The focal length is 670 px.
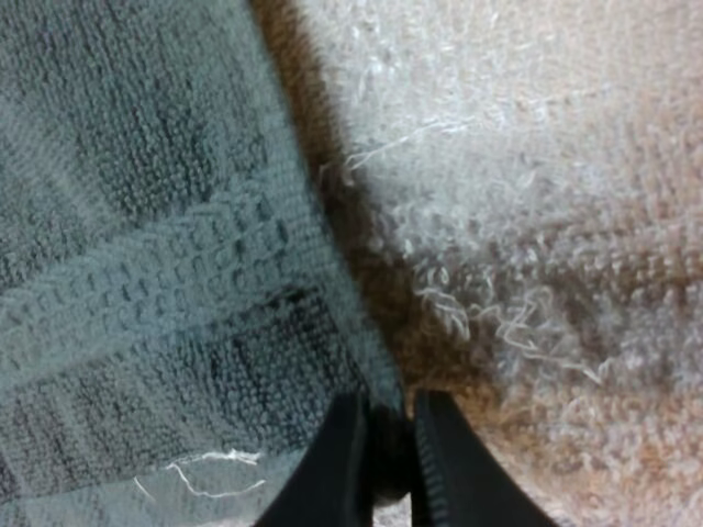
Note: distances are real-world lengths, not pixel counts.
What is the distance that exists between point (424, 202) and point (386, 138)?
0.56 inches

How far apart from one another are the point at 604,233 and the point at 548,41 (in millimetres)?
34

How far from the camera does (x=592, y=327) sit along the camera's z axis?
12.4 centimetres

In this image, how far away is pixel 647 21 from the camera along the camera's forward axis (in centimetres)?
10.6

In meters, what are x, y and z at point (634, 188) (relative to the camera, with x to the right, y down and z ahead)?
(0.047, -0.014, 0.114)

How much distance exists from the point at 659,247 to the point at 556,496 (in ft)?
0.182

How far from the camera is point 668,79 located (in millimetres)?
107

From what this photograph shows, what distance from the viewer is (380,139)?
12.9 centimetres

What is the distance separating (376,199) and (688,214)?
2.18 inches

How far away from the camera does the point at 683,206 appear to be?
112 mm

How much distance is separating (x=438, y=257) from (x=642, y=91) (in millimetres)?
46

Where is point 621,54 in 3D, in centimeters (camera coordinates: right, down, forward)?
(4.2, -3.5, 10.9)

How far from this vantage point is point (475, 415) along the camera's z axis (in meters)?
0.137

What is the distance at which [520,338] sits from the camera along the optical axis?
5.12 inches

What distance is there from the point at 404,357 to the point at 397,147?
0.041m

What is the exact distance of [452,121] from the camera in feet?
0.402

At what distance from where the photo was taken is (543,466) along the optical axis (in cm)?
13.6

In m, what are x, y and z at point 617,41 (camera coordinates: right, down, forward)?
(0.042, -0.037, 0.108)
